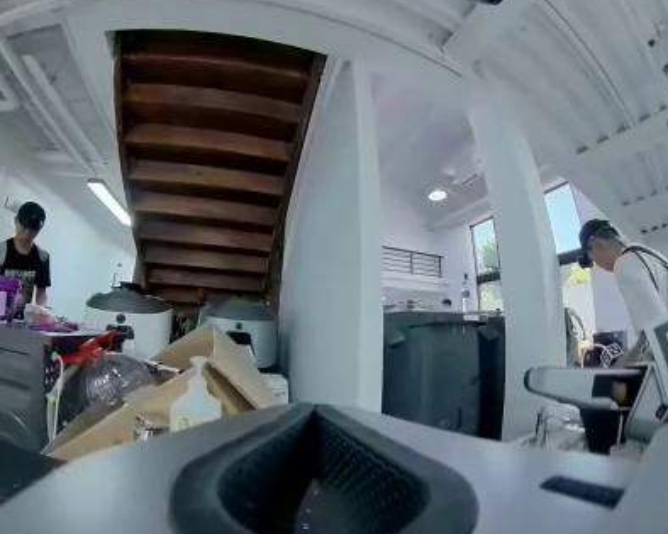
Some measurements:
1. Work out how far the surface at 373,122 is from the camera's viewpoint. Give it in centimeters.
114.6 centimetres
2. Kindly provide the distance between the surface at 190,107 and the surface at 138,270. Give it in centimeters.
161.4 centimetres
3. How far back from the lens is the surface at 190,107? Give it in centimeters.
131.6 centimetres
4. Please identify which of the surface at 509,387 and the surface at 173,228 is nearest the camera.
the surface at 509,387
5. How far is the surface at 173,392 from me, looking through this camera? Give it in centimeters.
41.1 centimetres
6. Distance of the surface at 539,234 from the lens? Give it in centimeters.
107.2 centimetres
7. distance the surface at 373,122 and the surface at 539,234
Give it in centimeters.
96.0 centimetres
